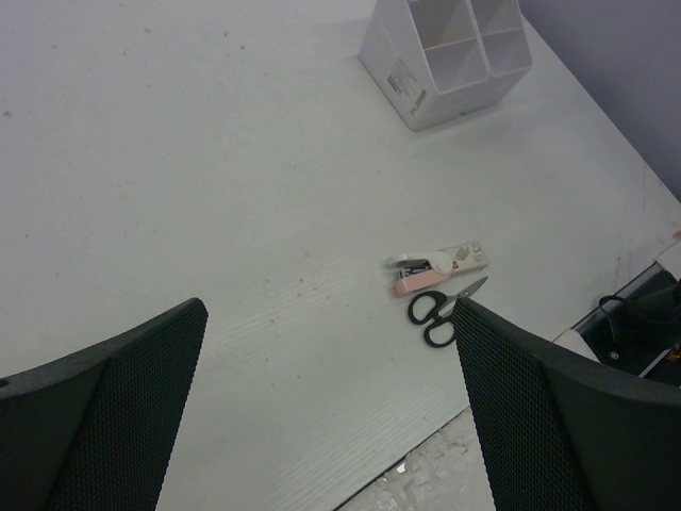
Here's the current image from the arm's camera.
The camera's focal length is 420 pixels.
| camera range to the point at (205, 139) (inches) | 17 |
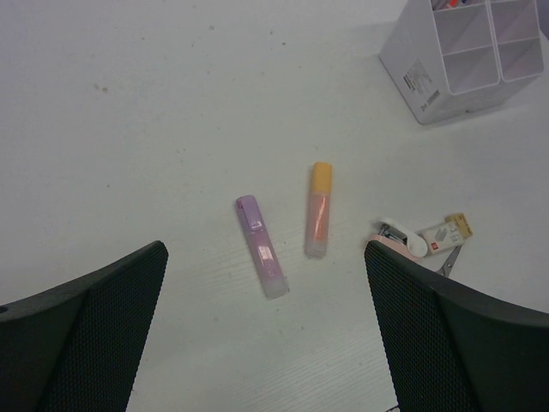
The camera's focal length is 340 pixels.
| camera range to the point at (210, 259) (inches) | 14 |
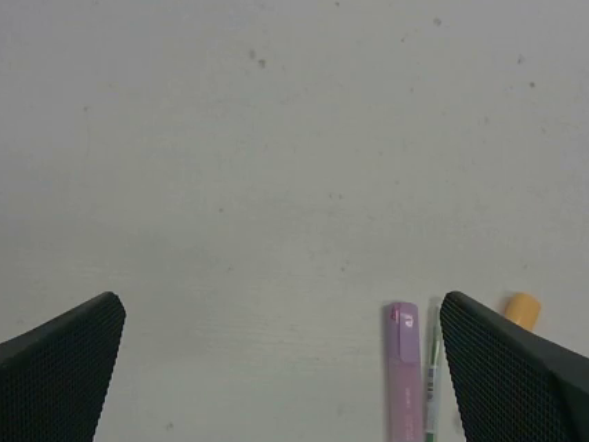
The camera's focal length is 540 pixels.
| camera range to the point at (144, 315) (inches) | 14 |
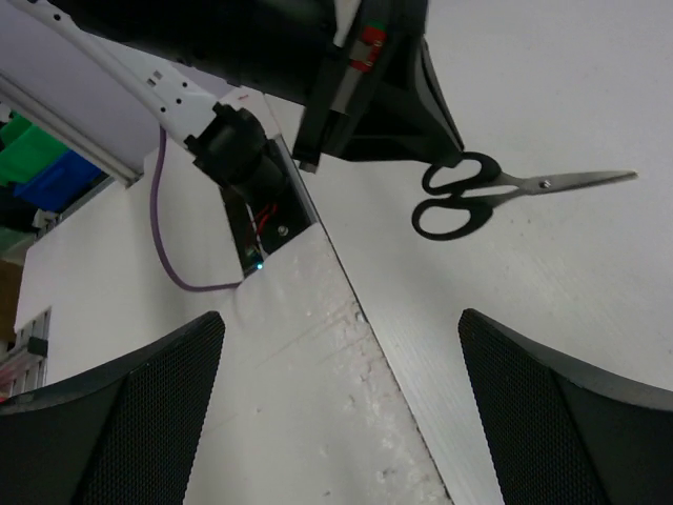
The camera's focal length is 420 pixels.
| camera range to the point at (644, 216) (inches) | 14 |
